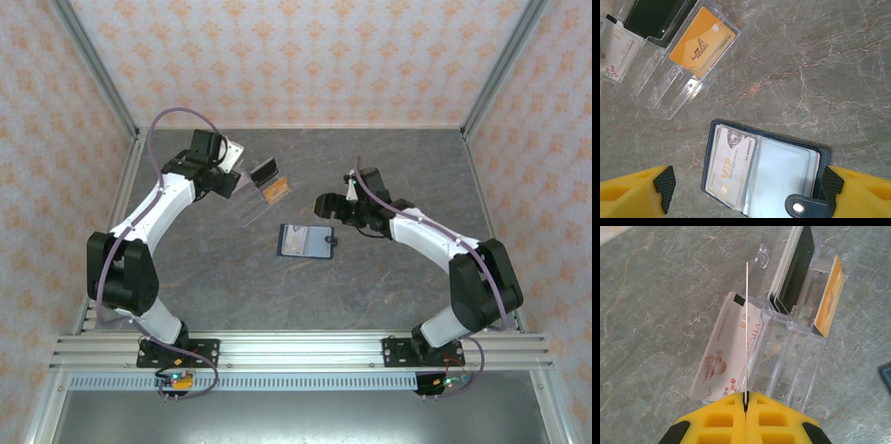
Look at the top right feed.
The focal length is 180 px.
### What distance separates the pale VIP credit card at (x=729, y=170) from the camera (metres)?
0.223 m

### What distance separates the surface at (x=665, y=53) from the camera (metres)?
0.263 m

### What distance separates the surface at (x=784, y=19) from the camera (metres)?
0.209 m

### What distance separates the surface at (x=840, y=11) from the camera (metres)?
0.176 m

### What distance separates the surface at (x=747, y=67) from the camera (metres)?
0.234 m

